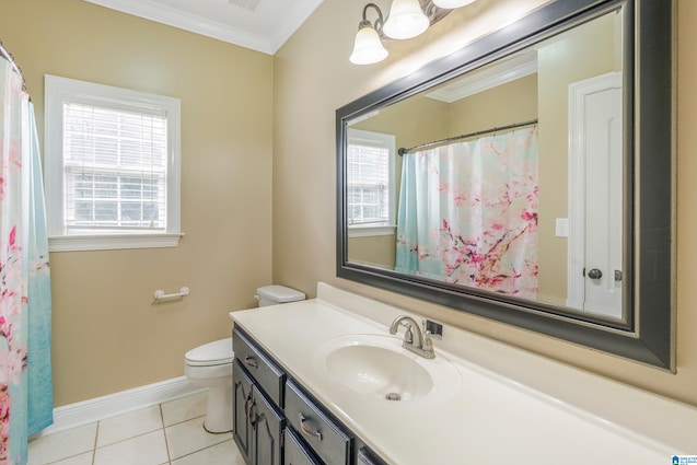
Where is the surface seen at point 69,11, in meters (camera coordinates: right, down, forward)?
(-1.71, -1.35, 2.01)

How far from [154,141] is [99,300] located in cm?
112

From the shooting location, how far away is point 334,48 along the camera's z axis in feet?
6.38

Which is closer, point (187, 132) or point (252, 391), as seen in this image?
point (252, 391)

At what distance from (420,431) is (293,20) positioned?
2.56 m

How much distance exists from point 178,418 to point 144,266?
1042 millimetres

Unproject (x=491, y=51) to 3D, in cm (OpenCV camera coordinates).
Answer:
(47, -60, 108)

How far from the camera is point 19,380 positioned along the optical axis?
1.59 meters

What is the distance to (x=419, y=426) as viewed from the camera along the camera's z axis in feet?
2.61

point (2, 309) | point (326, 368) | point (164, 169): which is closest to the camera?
point (326, 368)

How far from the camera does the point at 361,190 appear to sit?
5.75 feet

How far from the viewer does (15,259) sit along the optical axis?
154 centimetres

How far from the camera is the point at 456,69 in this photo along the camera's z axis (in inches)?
47.4

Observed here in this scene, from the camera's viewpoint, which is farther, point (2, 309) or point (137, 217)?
point (137, 217)

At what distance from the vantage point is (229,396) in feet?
6.76

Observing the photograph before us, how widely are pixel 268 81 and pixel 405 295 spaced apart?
7.23 ft

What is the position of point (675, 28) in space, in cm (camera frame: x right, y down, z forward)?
(72, -45, 72)

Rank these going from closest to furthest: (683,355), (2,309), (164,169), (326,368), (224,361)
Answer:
(683,355) → (326,368) → (2,309) → (224,361) → (164,169)

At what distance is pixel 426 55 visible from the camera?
1.35 metres

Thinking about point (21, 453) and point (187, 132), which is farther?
point (187, 132)

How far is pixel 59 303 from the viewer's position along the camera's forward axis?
79.8 inches

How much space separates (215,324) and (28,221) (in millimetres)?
1299

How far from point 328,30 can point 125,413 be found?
2.81 meters
